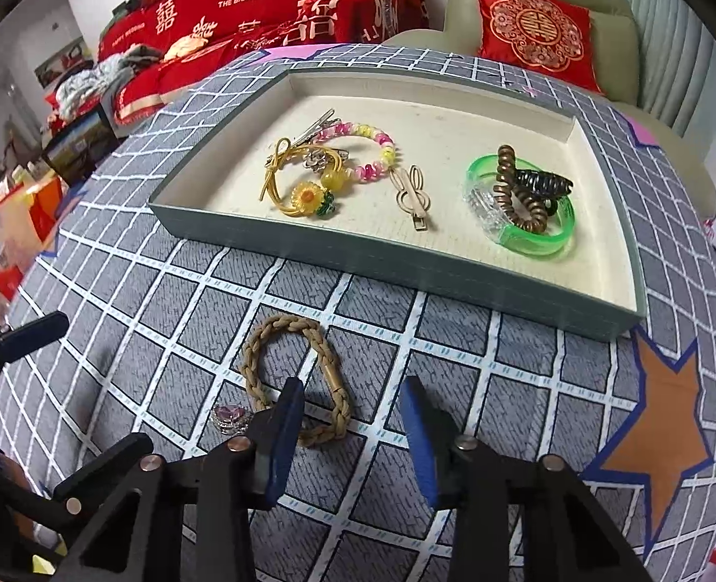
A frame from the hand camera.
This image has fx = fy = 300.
Work out how far the beige clip located at (413, 195) is from the camera's viewpoint.
A: 17.3 cm B: 10.9 cm
A: 17.3 cm
How far from the camera would you say the pink charm located at (231, 418) is?
A: 7.3 cm B: 12.1 cm
B: 12.1 cm
Guess how far the spot at (177, 351) is from the lens.
A: 14.1 cm B: 25.9 cm
A: 14.1 cm
How far apart, point to point, are the grey tray located at (408, 273) and the pink charm located at (231, 418)?
A: 10.5 cm B: 16.4 cm
A: 10.5 cm
